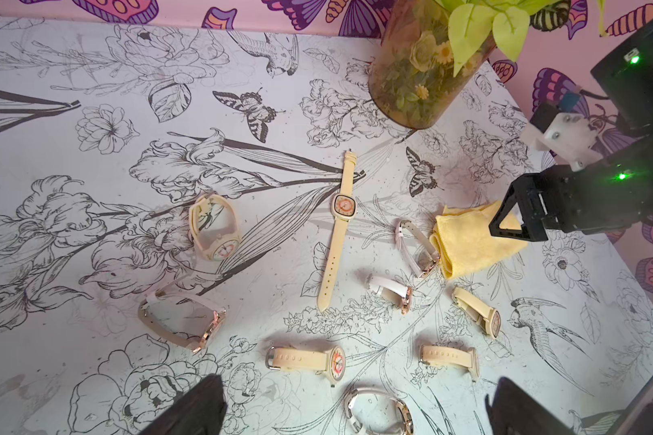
Gripper needs to go left or right to reach the cream watch at <437, 356>?

right

How far do I shift left or right to line up with the cream-strapped watch at <343, 203>?

left by 2.0 cm

Would the hand remain short of the rose-rimmed watch at <389, 289> following a 10 cm forward move along its axis?

yes

gripper has to go left to reach the rose-rimmed watch at <389, 289>?

no

